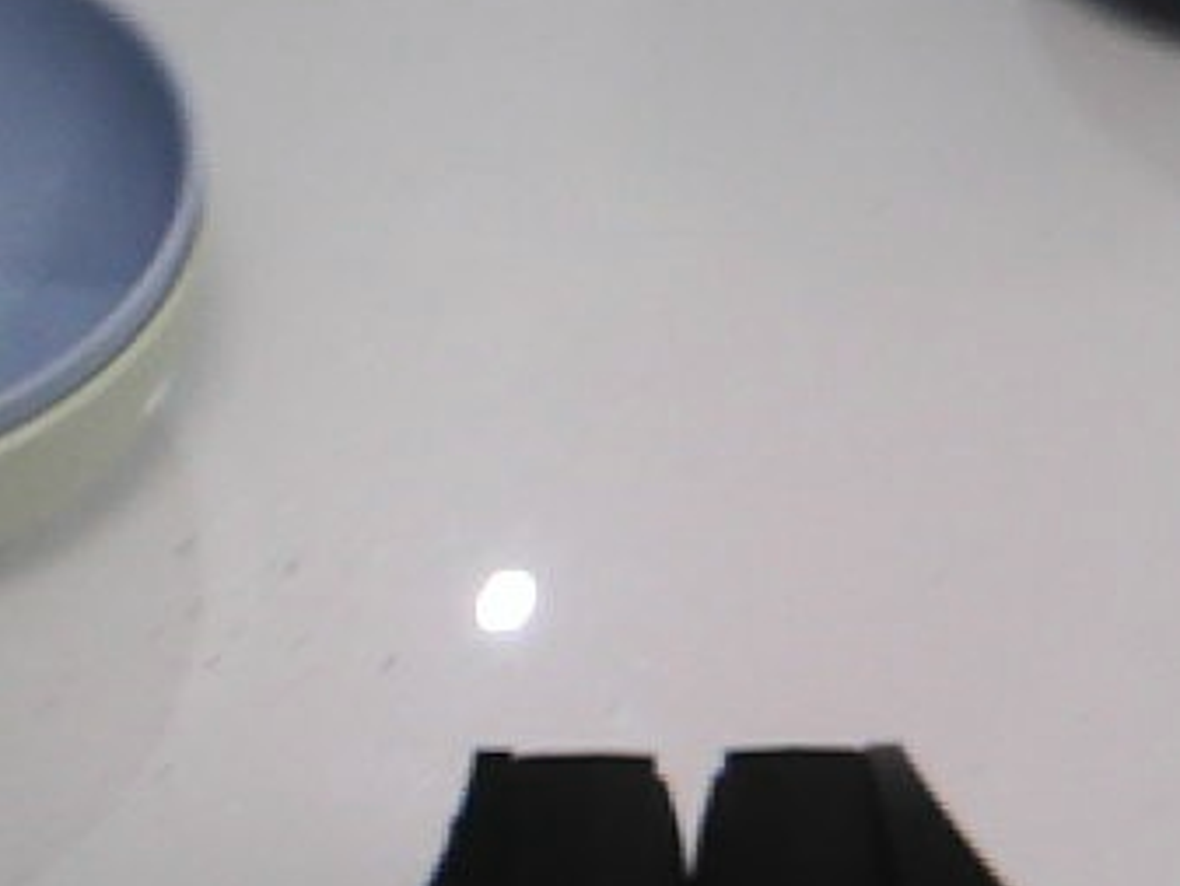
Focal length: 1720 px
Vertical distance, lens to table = 12.1 in
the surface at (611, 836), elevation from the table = 8.5 in
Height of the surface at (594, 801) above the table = 8.4 in
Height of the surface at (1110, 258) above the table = 0.0 in
